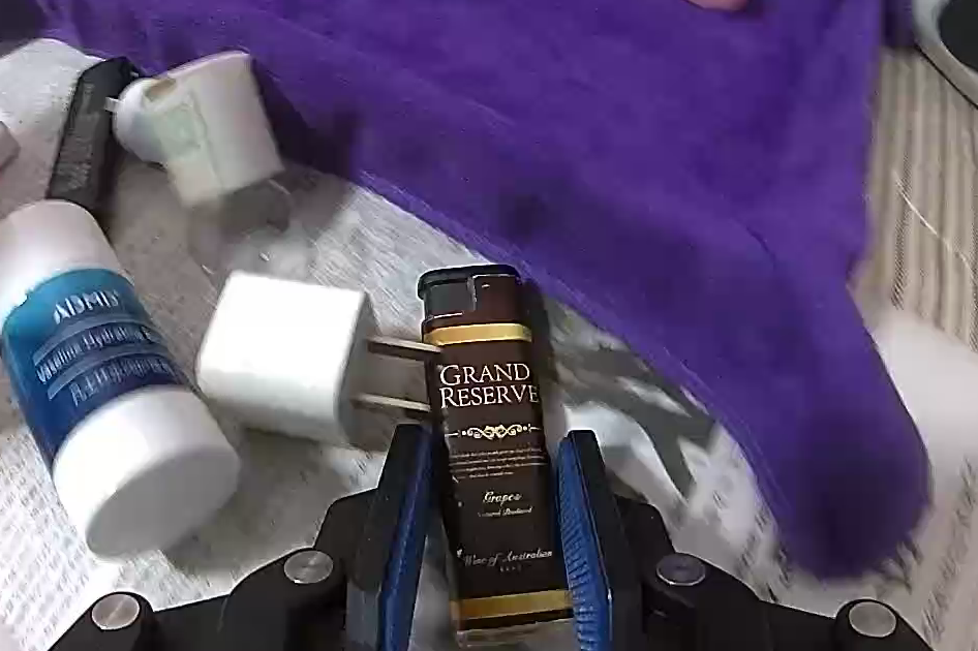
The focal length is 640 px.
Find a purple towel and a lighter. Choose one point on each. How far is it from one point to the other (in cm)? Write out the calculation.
Purple towel: at (502, 17), depth ≈ 19.7 cm
Lighter: at (497, 461), depth ≈ 11.4 cm
Gap across the image ≈ 12.1 cm
Depth gap = 19.7 − 11.4 = 8.3 cm
Total distance = √(gap across the image² + depth gap²) = √(12.1² + 8.3²) = 14.7 cm
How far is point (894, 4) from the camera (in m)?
0.203
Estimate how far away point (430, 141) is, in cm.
13.2
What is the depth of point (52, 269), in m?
0.106
